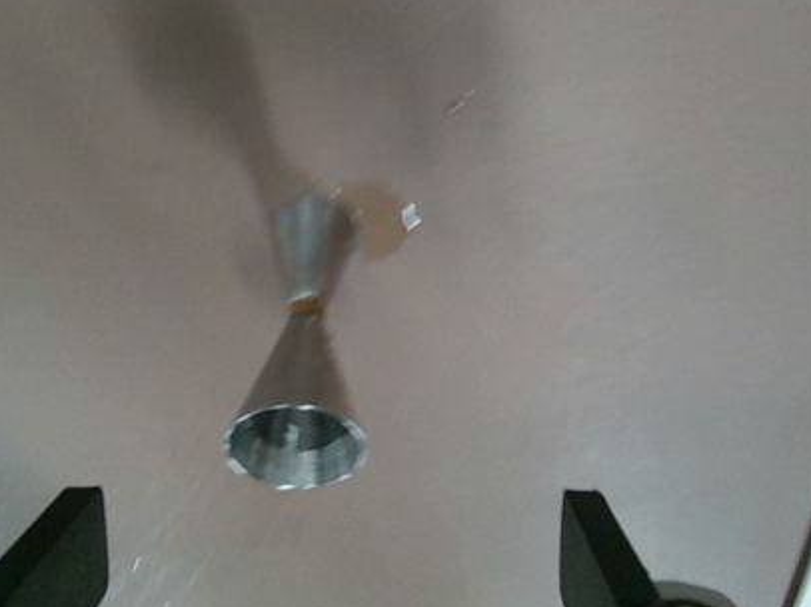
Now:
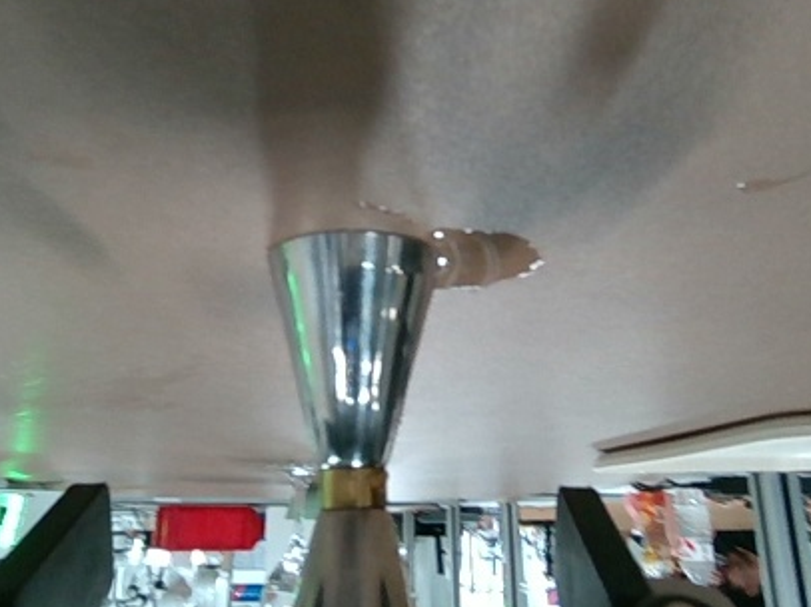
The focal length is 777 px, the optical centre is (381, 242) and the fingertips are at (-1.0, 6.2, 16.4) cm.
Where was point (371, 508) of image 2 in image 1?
[308, 315]
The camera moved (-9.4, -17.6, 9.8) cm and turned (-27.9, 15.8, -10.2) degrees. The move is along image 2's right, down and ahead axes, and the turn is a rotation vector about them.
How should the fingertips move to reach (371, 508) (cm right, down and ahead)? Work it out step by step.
Same point in image 1: (308, 315)
Lens distortion: small
Corrected for the turn = (308, 315) rotated by (27.9, -15.8, 10.2) degrees = (84, -129)
Shift in y = -129 - 508 = -637 px
Pixels from centre = -129 - 242 = -371 px
Depth = (focal length · move down - pixels from centre · move ahead) / shift = (777 · (-17.6) - (-371) · 9.8) / (-637) = (-13675.2 - (-3635.8)) / (-637) = -10039.4 / (-637) = 15.8 cm
Right of the camera = (x - centre x) · depth / focal length = (371 - 381) · 15.8 / 777 = -0.2 cm
Down from the camera = (y - centre y) · depth / focal length = (508 - 242) · 15.8 / 777 = 5.4 cm
Offset = (right, down, depth) - fingertips = (-0.2, 5.4, 15.8) - (-1.0, 6.2, 16.4) = (0.8, -0.8, -0.6) cm
Between the fingers? yes
